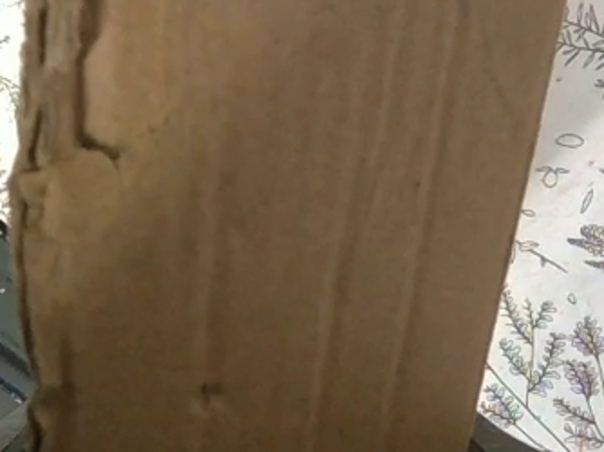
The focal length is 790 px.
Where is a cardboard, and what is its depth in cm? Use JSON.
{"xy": [293, 0], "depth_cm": 7.0}
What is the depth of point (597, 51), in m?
0.25
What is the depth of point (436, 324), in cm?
8.8
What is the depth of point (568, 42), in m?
0.25
